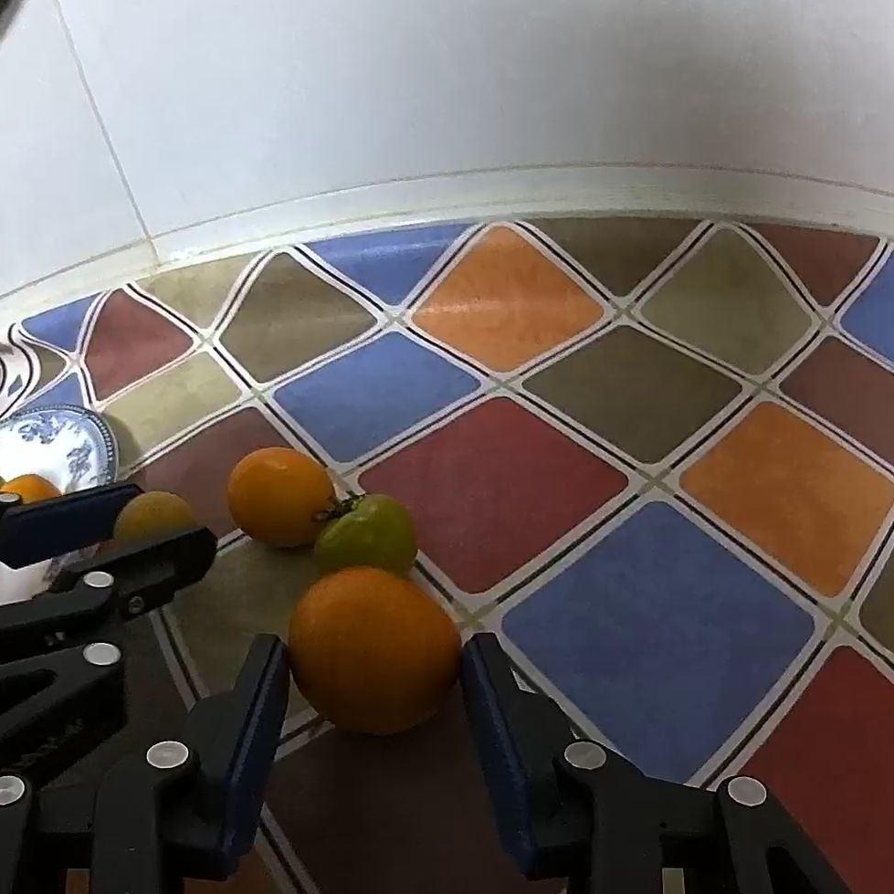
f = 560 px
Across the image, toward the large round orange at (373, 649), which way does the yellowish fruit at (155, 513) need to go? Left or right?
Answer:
right
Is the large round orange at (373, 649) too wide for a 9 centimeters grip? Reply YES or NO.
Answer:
NO.
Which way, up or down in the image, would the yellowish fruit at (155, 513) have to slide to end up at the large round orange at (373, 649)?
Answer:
down
